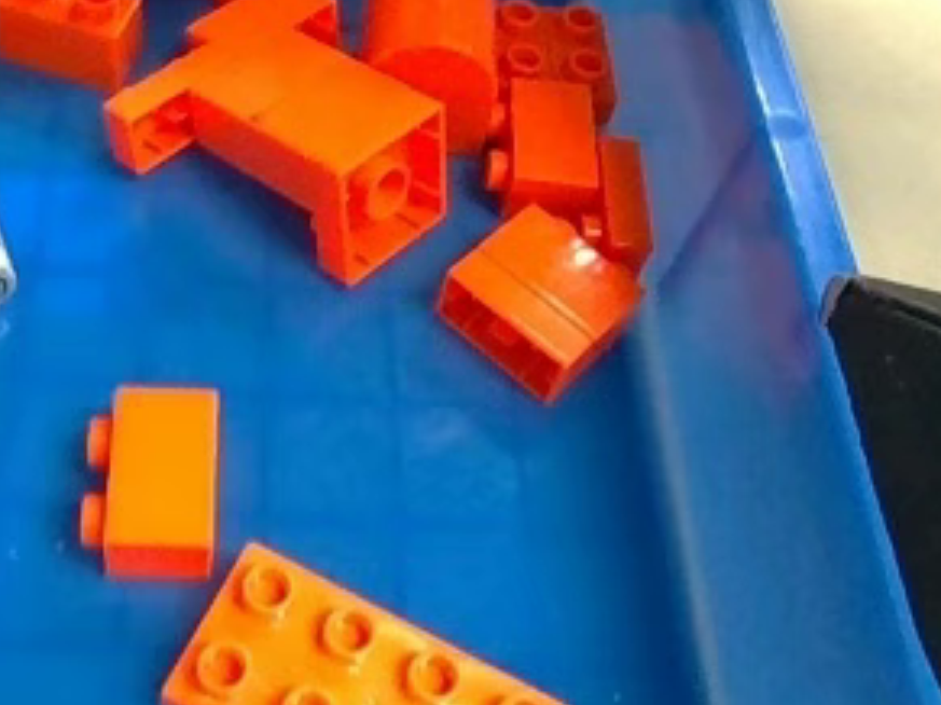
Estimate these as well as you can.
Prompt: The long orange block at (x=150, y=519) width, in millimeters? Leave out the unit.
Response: 18

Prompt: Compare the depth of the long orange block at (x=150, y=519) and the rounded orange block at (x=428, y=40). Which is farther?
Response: rounded orange block

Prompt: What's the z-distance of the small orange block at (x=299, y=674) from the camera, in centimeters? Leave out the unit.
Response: 19.8

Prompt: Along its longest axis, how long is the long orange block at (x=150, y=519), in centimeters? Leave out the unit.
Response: 3.1

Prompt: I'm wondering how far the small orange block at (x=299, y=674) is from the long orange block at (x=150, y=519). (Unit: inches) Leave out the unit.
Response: 1.3

